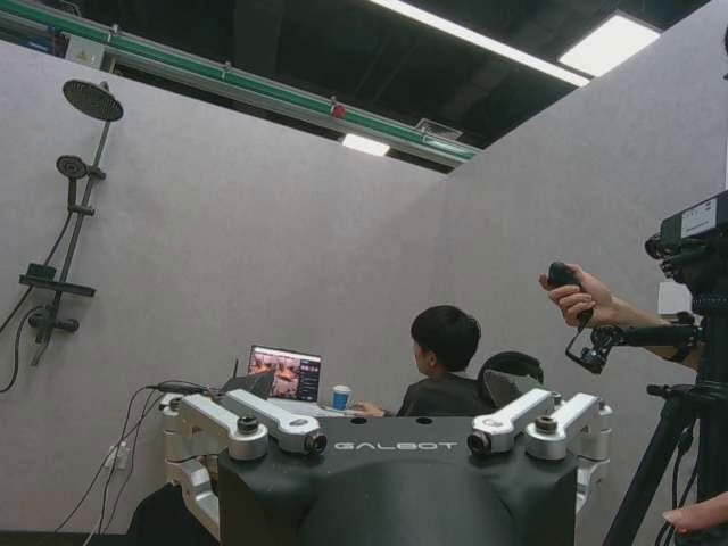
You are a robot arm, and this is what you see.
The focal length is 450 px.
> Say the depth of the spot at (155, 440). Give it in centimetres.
201.1 centimetres.
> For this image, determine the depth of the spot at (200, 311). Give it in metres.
2.226 metres.
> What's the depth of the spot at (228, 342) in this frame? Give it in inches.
88.5 inches.
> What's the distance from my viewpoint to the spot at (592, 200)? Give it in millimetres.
1534 millimetres.
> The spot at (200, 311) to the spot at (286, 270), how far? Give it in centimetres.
47.8 centimetres.
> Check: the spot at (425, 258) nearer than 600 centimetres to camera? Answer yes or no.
Yes.
